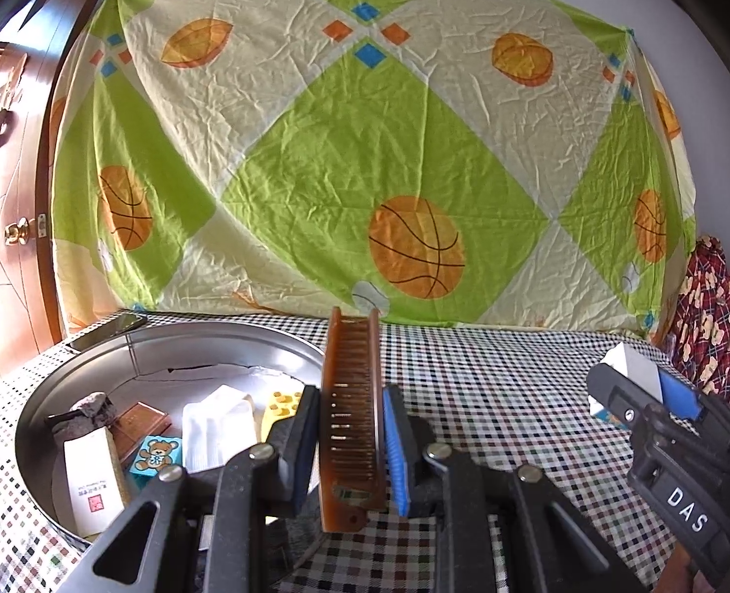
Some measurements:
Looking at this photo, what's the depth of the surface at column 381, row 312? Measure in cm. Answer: approx. 49.9 cm
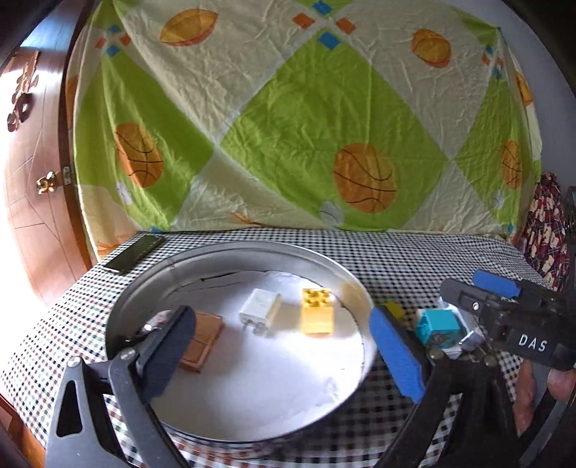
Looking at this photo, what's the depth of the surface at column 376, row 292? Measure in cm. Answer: approx. 30.7 cm
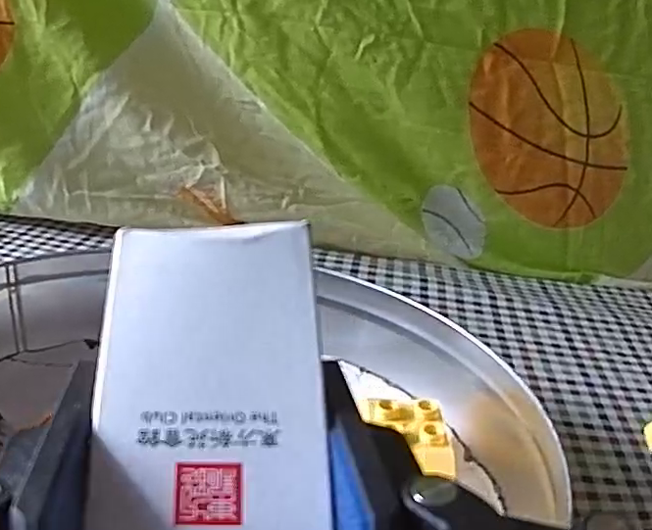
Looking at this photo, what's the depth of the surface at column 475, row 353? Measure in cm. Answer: approx. 25.0 cm
